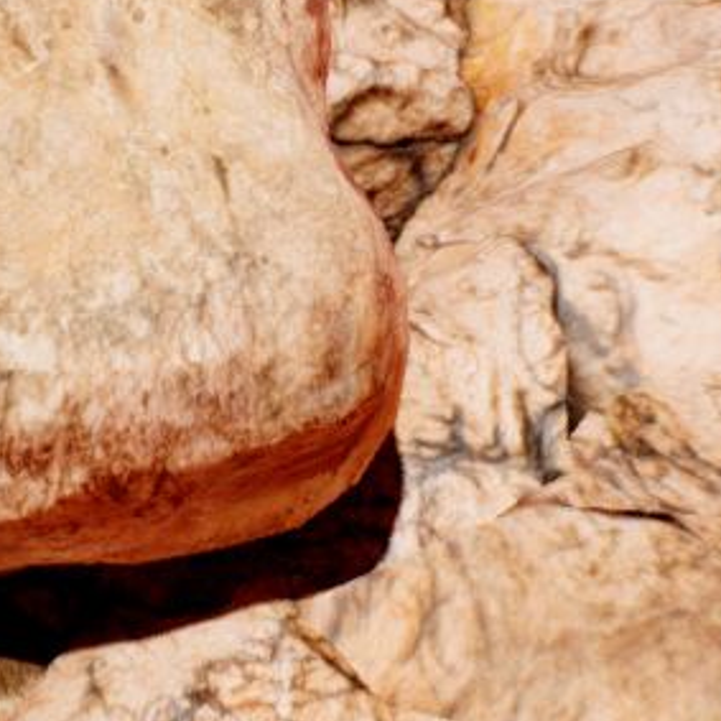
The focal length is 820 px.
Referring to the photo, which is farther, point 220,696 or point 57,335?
point 220,696

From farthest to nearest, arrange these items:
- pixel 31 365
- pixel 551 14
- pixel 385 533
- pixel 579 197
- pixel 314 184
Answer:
pixel 551 14, pixel 579 197, pixel 385 533, pixel 314 184, pixel 31 365

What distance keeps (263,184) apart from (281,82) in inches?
75.8

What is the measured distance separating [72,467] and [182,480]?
81cm

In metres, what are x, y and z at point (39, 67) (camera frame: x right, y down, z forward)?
(-2.69, -2.47, 6.25)

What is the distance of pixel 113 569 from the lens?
8594 millimetres

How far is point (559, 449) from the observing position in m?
10.2

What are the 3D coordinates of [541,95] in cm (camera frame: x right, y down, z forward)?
(281, -432, 1352)

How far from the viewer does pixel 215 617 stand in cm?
831

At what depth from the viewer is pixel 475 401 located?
1015 centimetres

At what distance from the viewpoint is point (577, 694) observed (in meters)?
8.33

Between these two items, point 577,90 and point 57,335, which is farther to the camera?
point 577,90

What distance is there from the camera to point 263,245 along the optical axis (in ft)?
17.8

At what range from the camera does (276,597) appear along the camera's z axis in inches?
342

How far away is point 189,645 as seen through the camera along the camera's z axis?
311 inches

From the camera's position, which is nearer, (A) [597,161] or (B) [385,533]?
(B) [385,533]

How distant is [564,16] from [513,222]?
4597 mm

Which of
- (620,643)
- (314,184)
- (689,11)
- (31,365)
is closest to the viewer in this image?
(31,365)

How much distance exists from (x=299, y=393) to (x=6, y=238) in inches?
86.4

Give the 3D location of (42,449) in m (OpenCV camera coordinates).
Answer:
(-1.88, 0.52, 4.63)

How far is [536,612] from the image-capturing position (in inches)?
333

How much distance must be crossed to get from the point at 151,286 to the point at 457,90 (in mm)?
10719

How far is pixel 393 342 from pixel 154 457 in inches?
81.9
